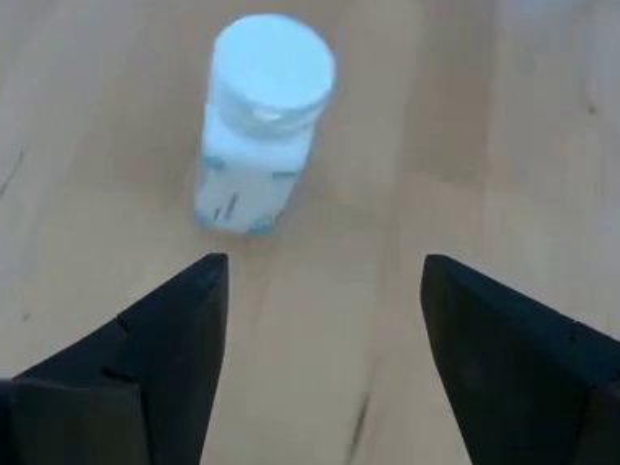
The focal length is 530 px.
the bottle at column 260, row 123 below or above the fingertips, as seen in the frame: Above.
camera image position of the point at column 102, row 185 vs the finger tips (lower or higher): Higher.
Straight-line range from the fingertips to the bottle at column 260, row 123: 0.07 metres.
